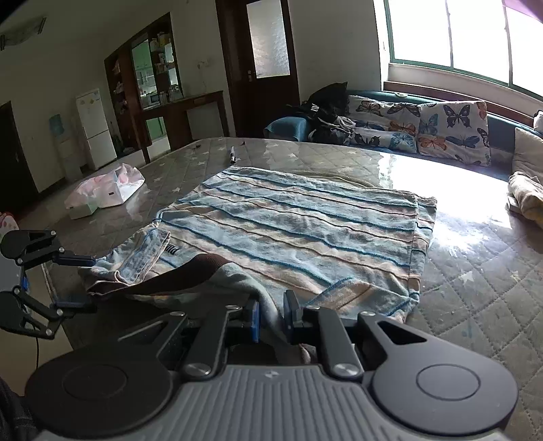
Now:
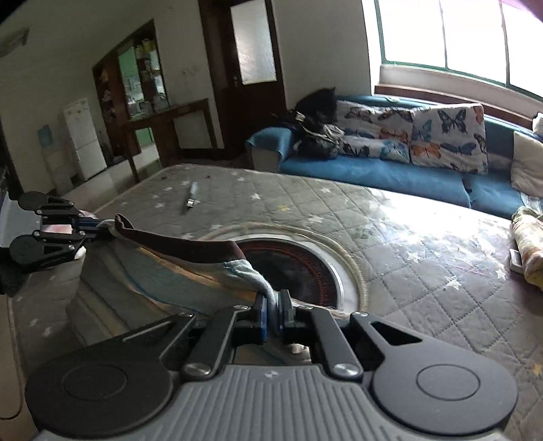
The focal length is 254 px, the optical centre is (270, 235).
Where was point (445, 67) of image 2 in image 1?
[450, 66]
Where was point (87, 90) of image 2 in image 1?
[99, 81]
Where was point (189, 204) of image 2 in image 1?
[232, 159]
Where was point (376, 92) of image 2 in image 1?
[385, 88]
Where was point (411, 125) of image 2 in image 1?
[419, 118]
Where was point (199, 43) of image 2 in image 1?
[215, 37]
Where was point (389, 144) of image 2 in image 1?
[397, 135]
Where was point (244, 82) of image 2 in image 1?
[258, 76]
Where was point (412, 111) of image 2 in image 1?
[420, 105]
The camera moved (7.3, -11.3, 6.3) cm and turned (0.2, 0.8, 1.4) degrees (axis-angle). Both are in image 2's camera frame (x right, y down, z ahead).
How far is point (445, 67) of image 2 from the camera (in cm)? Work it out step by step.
Match in image 1: (450, 66)
Lens distortion: too large to triangulate
Estimated depth ≈ 162.0 cm
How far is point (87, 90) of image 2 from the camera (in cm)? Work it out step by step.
Match in image 1: (99, 81)
Lens distortion: too large to triangulate
Estimated depth ≈ 325.8 cm
